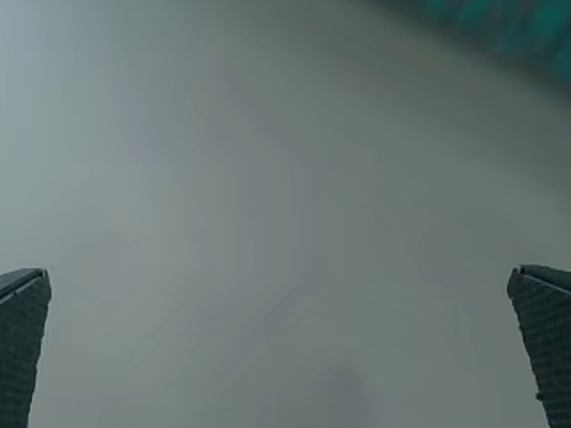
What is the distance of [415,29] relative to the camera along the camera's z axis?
0.188 m

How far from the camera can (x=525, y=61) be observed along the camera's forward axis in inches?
7.17

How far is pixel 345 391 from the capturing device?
5.00 inches

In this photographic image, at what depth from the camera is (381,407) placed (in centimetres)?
12.5
